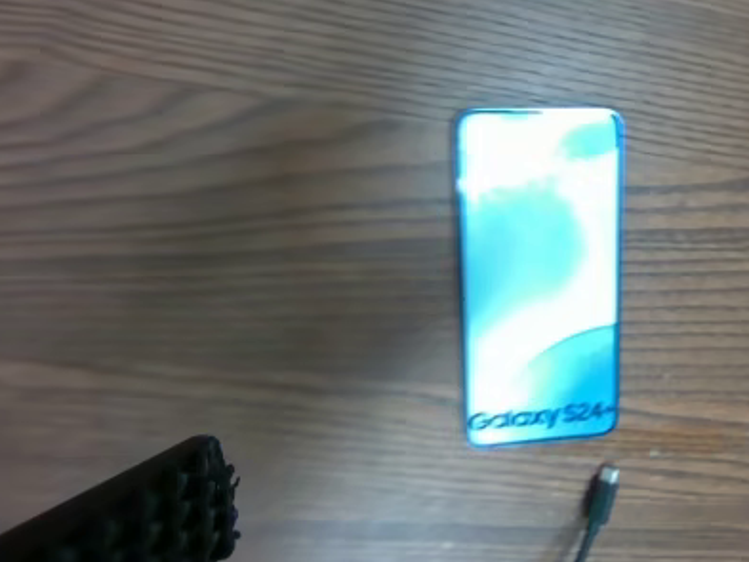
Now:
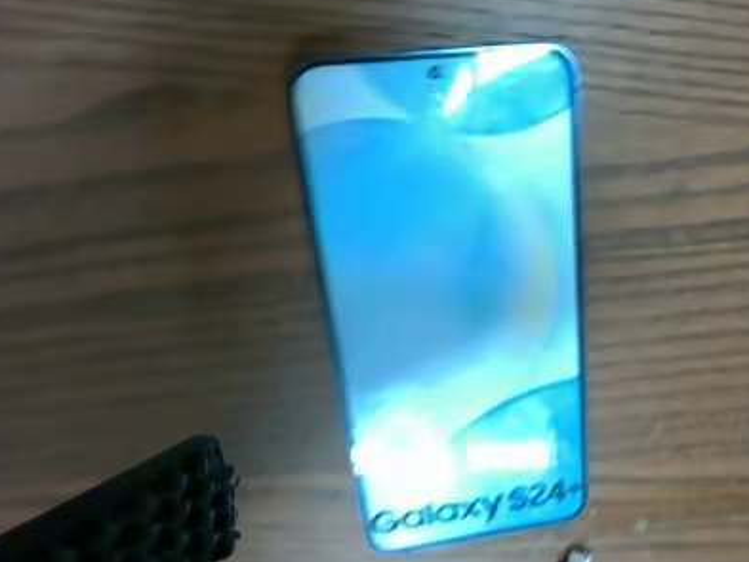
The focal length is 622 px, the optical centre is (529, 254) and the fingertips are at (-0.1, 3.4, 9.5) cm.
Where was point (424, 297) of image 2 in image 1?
[522, 261]
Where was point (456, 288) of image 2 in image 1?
[542, 257]
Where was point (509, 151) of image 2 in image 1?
[580, 174]
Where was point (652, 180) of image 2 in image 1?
[664, 197]
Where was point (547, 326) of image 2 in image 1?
[596, 288]
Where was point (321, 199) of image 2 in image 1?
[467, 195]
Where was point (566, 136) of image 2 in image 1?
[615, 167]
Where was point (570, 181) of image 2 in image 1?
[616, 195]
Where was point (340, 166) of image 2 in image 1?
[481, 176]
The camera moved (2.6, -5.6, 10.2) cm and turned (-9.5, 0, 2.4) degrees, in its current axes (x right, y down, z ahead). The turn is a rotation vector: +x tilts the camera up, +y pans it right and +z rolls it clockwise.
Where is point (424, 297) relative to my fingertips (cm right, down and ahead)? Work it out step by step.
In image 1: (522, 261)
Lens distortion: small
Corrected for the turn = (522, 261) rotated by (9.5, 0, -2.4) degrees = (520, 157)
Disparity in y = 157 - 297 = -140 px
Pixels from centre = 157 - 254 = -97 px
Depth = (focal length * move down - pixels from centre * move ahead) / disparity = (622 * (-5.6) - (-97) * 10.2) / (-140) = (-3483.2 - (-989.4)) / (-140) = -2493.8 / (-140) = 17.8 cm
Right of the camera = (x - centre x) * depth / focal length = (424 - 529) * 17.8 / 622 = -3.0 cm
Down from the camera = (y - centre y) * depth / focal length = (297 - 254) * 17.8 / 622 = 1.2 cm
From the fingertips = (right, down, depth) - fingertips = (-3.0, 1.2, 17.8) - (-0.1, 3.4, 9.5) = (-2.9, -2.2, 8.3) cm
Between the fingers? no
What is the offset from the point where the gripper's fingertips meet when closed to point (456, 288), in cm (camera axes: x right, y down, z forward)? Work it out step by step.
In image 1: (542, 257)
Lens distortion: small
Corrected for the turn = (542, 257) rotated by (9.5, 0, -2.4) degrees = (540, 152)
Disparity in y = 152 - 288 = -136 px
Pixels from centre = 152 - 254 = -102 px
Depth = (focal length * move down - pixels from centre * move ahead) / disparity = (622 * (-5.6) - (-102) * 10.2) / (-136) = (-3483.2 - (-1040.4)) / (-136) = -2442.8 / (-136) = 18.0 cm
Right of the camera = (x - centre x) * depth / focal length = (456 - 529) * 18.0 / 622 = -2.1 cm
Down from the camera = (y - centre y) * depth / focal length = (288 - 254) * 18.0 / 622 = 1.0 cm
From the fingertips = (right, down, depth) - fingertips = (-2.1, 1.0, 18.0) - (-0.1, 3.4, 9.5) = (-2.0, -2.4, 8.5) cm
Between the fingers? no
